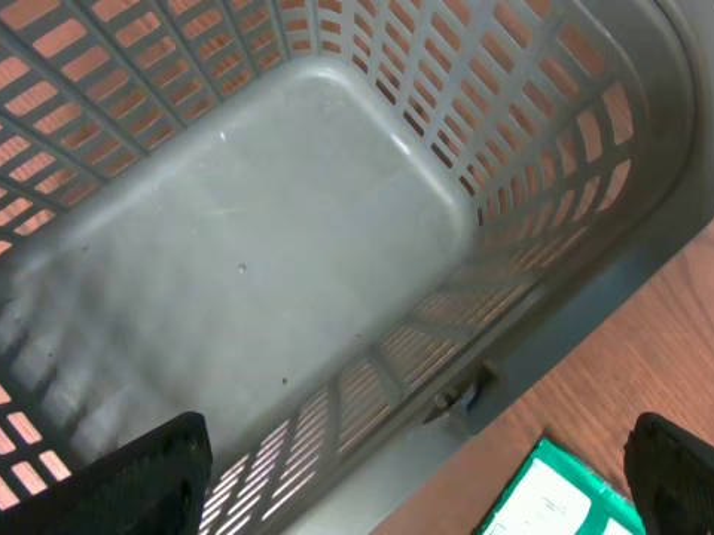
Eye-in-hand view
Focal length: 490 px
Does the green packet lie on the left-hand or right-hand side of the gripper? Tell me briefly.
Confirmed: right.

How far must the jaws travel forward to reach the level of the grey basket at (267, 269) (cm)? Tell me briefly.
29.3 cm or so.

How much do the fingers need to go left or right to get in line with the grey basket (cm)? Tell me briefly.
12.6 cm left, roughly.

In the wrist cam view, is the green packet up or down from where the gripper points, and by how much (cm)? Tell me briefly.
28.4 cm down in the wrist view.

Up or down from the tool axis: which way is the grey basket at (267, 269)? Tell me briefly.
You'd move down.

